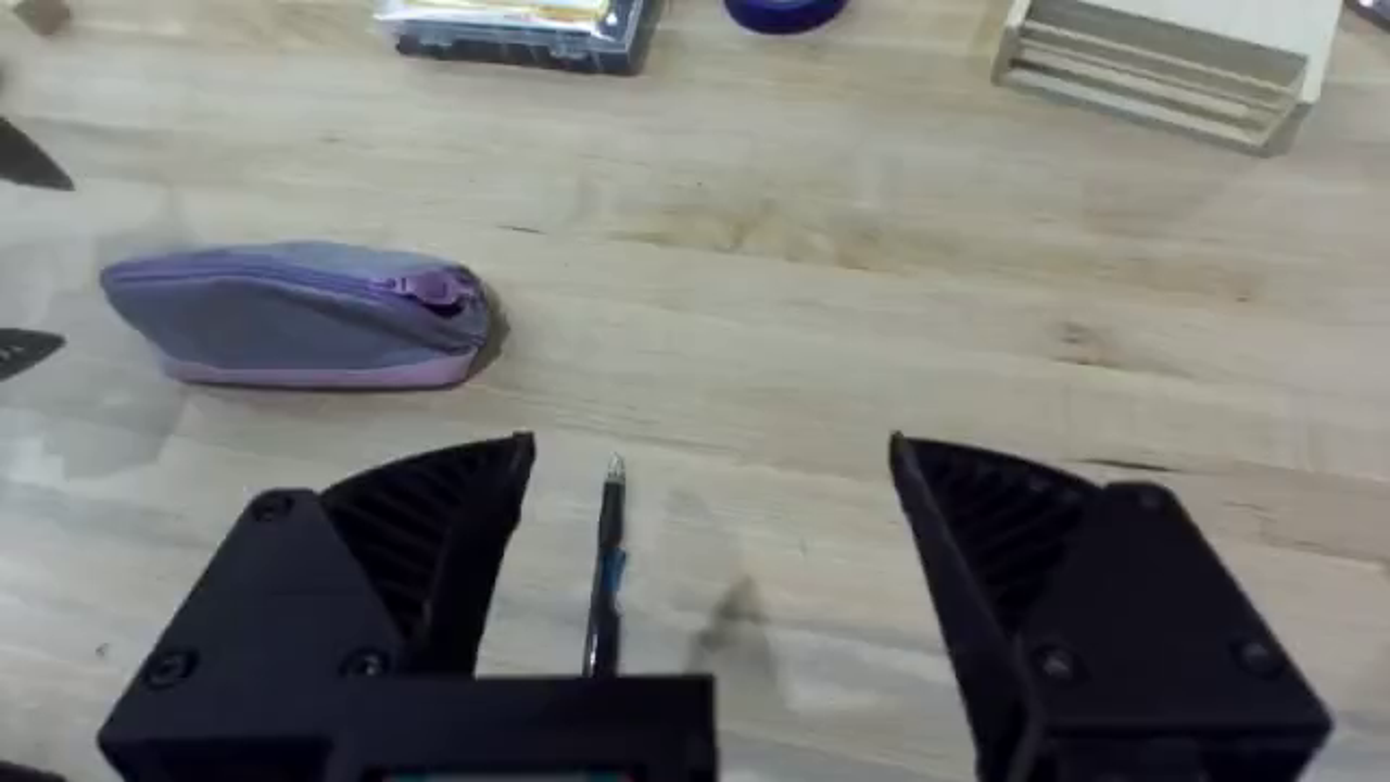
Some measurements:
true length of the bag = 21.5 centimetres
